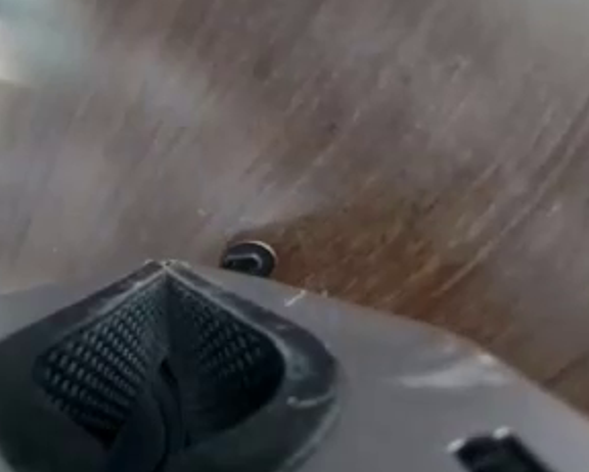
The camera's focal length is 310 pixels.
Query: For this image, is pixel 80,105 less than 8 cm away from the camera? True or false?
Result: false
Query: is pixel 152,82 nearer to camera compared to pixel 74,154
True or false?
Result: true
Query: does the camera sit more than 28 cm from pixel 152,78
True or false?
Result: false
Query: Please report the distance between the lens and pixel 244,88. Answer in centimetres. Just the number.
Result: 12.5
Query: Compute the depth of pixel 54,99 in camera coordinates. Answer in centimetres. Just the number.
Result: 19.1
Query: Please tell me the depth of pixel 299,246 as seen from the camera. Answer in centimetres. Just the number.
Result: 12.8
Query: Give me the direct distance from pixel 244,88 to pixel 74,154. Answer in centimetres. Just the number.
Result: 15.3
